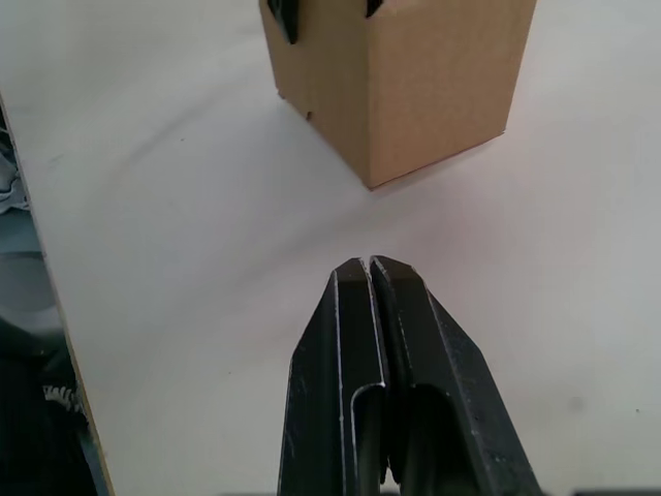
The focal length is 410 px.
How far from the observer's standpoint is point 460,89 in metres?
0.17

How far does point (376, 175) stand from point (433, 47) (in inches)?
2.29

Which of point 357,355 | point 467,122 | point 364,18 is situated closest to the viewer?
point 357,355

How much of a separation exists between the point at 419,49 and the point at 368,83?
0.02m

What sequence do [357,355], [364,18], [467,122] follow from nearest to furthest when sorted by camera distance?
[357,355]
[364,18]
[467,122]

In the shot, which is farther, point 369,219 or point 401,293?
point 369,219

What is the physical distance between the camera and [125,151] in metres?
0.23

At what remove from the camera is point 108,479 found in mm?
158

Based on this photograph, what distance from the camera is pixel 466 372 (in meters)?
0.06

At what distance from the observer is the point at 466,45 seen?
0.15 m

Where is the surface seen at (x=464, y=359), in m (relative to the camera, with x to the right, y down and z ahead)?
(0.022, 0.018, 0.063)

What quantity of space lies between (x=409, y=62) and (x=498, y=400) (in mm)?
125

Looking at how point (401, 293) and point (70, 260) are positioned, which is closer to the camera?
point (401, 293)

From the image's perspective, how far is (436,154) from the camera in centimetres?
18.9

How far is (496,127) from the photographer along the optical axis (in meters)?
0.19

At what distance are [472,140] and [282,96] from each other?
11.0cm

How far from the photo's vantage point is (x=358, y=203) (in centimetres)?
19.9

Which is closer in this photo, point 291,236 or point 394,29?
point 394,29

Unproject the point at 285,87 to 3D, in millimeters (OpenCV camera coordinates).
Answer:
(-21, -87, 218)

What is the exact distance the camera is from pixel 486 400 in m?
0.06

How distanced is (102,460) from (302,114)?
0.608ft

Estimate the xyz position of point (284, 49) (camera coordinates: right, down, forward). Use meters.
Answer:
(-0.019, -0.096, 0.194)

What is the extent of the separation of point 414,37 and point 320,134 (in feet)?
0.27
